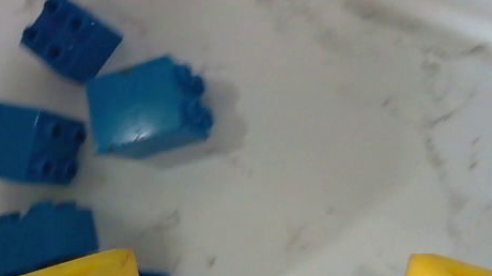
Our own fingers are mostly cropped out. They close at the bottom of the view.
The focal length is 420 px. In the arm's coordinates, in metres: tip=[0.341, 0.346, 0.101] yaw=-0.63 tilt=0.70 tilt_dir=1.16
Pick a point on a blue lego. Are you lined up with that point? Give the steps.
Blue lego: at (68, 37)
Going straight down, the gripper lands at: (309, 248)
Error right in the image ≈ -0.105 m
Error up in the image ≈ 0.091 m
Image right, in the arm's axes = (cos(yaw), sin(yaw)) = (cos(-0.63), sin(-0.63)) = (0.808, -0.589)
Image up, in the arm's axes = (-sin(yaw), cos(yaw)) = (0.589, 0.808)
Move = error right * image right + error up * image up = -0.105 * (0.808, -0.589) + 0.091 * (0.589, 0.808) = (-0.031, 0.135) m
Goal = tip + move = (0.341, 0.346) + (-0.031, 0.135) = (0.310, 0.481) m
Distance to move = sqrt((-0.031)^2 + 0.135^2) = 0.139 m
Lined up (within 0.02 m)? 0.139 >= 0.02, so no
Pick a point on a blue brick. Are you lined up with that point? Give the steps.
Blue brick: at (24, 144)
Going straight down, the gripper lands at: (309, 248)
Error right in the image ≈ -0.113 m
Error up in the image ≈ 0.040 m
Image right, in the arm's axes = (cos(yaw), sin(yaw)) = (cos(-0.63), sin(-0.63)) = (0.808, -0.589)
Image up, in the arm's axes = (-sin(yaw), cos(yaw)) = (0.589, 0.808)
Move = error right * image right + error up * image up = -0.113 * (0.808, -0.589) + 0.040 * (0.589, 0.808) = (-0.068, 0.099) m
Goal = tip + move = (0.341, 0.346) + (-0.068, 0.099) = (0.273, 0.445) m
Distance to move = sqrt((-0.068)^2 + 0.099^2) = 0.120 m
Lined up (within 0.02 m)? 0.120 >= 0.02, so no
